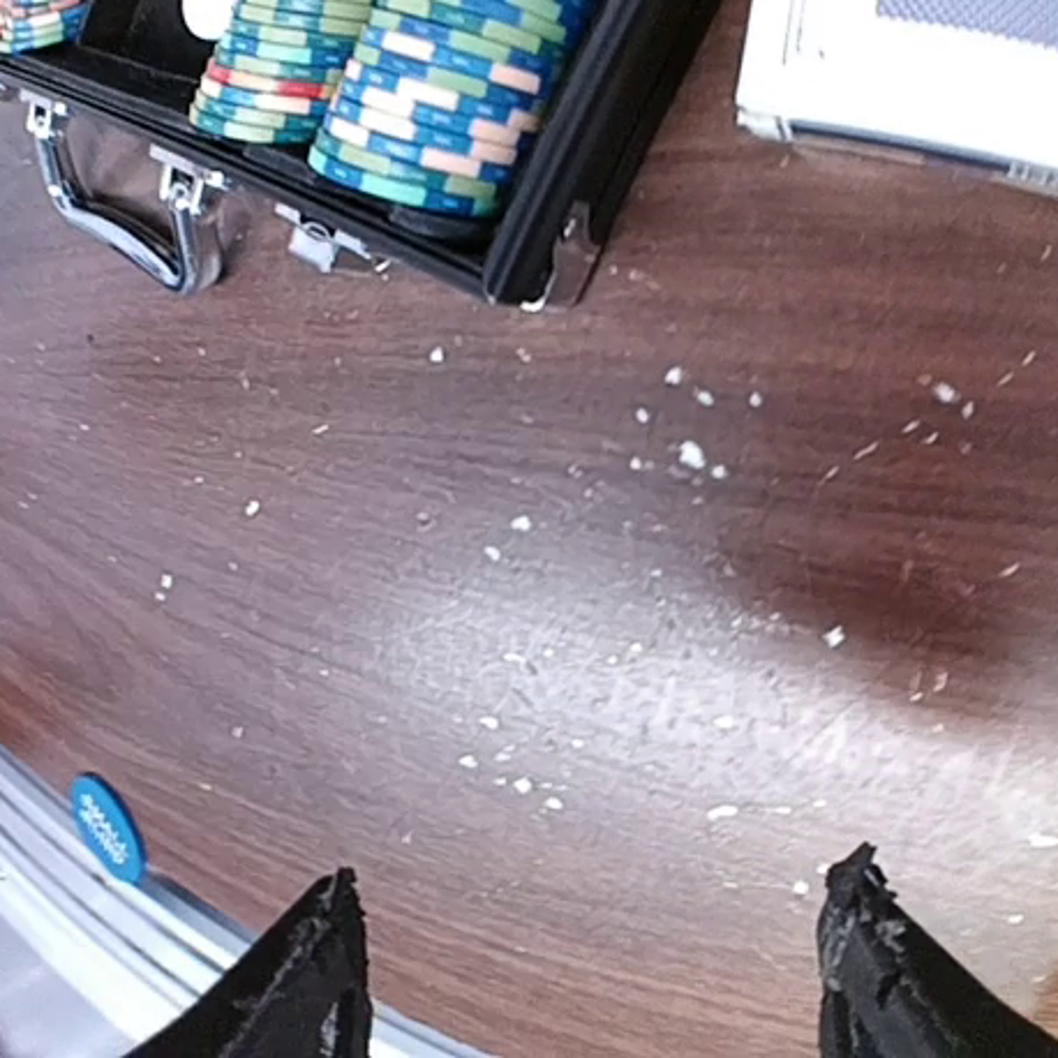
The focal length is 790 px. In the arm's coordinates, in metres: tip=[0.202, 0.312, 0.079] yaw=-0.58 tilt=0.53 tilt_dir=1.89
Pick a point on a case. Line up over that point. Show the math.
Case: at (132, 65)
Spot straight below the gripper: (727, 736)
Gap right in the picture: about -0.164 m
Gap up in the picture: about 0.177 m
Picture right, in the arm's axes = (cos(yaw), sin(yaw)) = (cos(-0.58), sin(-0.58)) = (0.836, -0.548)
Picture up, in the arm's axes = (-sin(yaw), cos(yaw)) = (0.548, 0.836)
Move = gap right * picture right + gap up * picture up = -0.164 * (0.836, -0.548) + 0.177 * (0.548, 0.836) = (-0.040, 0.238) m
New position = tip + move = (0.202, 0.312) + (-0.040, 0.238) = (0.162, 0.550) m
Length of the move = sqrt((-0.040)^2 + 0.238^2) = 0.241 m
Lined up already (within 0.02 m)? 0.241 >= 0.02, so no
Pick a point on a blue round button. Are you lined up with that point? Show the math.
Blue round button: at (107, 825)
Spot straight below the gripper: (727, 736)
Gap right in the picture: about -0.244 m
Gap up in the picture: about -0.089 m
Picture right, in the arm's axes = (cos(yaw), sin(yaw)) = (cos(-0.58), sin(-0.58)) = (0.836, -0.548)
Picture up, in the arm's axes = (-sin(yaw), cos(yaw)) = (0.548, 0.836)
Move = gap right * picture right + gap up * picture up = -0.244 * (0.836, -0.548) + (-0.089) * (0.548, 0.836) = (-0.253, 0.059) m
New position = tip + move = (0.202, 0.312) + (-0.253, 0.059) = (-0.051, 0.371) m
Length of the move = sqrt((-0.253)^2 + 0.059^2) = 0.260 m
Lined up (within 0.02 m)? 0.260 >= 0.02, so no
